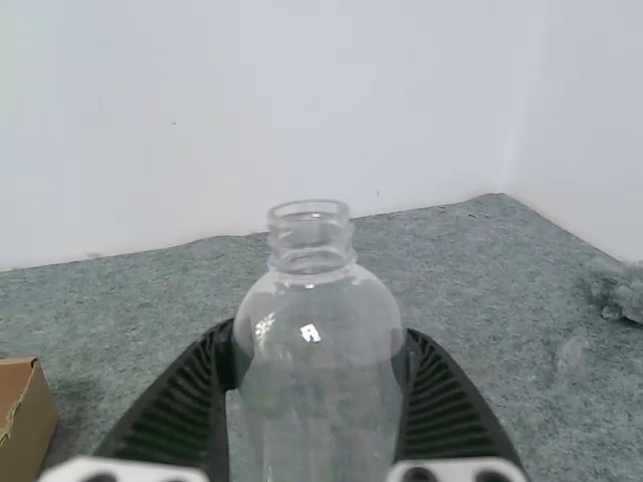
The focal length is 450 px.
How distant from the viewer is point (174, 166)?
47.3 centimetres

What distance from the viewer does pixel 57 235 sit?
45.8 centimetres

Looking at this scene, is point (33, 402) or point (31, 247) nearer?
point (33, 402)

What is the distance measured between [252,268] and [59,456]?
23.3cm

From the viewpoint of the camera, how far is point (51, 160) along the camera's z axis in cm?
42.5

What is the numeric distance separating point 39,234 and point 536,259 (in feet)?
1.695

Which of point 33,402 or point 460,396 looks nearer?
point 460,396

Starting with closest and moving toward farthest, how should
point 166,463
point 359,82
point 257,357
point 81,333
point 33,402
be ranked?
point 166,463, point 257,357, point 33,402, point 81,333, point 359,82

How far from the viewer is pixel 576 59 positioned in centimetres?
52.9

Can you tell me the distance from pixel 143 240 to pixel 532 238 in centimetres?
45.1

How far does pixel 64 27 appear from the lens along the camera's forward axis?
38.2 centimetres

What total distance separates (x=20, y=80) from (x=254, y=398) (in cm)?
40.6

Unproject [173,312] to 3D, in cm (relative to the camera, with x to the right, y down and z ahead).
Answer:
(-13.9, 6.3, 40.1)

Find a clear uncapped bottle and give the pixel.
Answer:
[309, 332]

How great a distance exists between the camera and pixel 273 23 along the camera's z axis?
1.456 ft

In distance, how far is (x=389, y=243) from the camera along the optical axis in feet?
1.721

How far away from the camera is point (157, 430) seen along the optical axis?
0.083 meters

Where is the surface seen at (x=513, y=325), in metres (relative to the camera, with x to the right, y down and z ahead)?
(0.160, 0.074, 0.398)
